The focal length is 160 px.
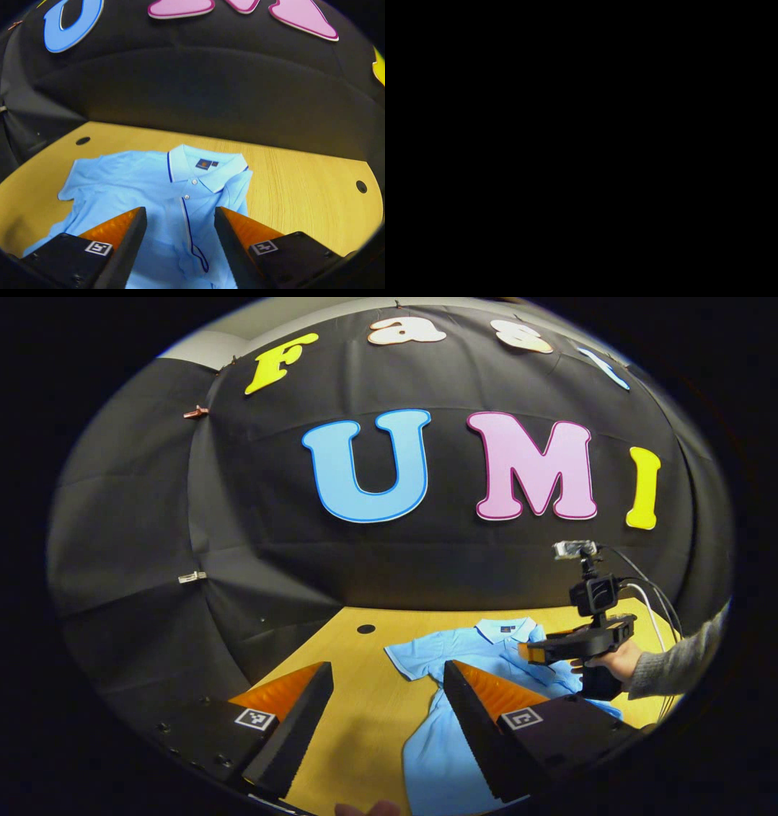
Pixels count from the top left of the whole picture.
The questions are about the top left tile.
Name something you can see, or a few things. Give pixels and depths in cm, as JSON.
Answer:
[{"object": "shirt", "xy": [140, 192], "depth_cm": 24.2}]

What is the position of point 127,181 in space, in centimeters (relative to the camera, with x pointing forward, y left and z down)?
(25.7, 11.9, 8.0)

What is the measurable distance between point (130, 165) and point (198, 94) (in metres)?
0.22

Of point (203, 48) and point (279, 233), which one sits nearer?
point (279, 233)

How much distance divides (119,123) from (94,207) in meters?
0.34

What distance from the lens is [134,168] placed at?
292mm

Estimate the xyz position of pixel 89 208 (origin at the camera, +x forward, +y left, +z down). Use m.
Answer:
(0.186, 0.165, 0.121)

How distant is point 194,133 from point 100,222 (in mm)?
322

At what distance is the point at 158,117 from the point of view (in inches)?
15.31

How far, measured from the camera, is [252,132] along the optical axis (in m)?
0.35

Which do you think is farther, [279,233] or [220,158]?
[220,158]

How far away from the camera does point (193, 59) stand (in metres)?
0.24

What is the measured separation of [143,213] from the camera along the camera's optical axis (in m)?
0.13

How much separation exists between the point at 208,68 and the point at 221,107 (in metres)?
0.10

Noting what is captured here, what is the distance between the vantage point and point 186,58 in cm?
24.1

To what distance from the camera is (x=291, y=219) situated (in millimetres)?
187

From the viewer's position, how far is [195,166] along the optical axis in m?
0.32

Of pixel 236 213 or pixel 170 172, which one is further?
pixel 170 172
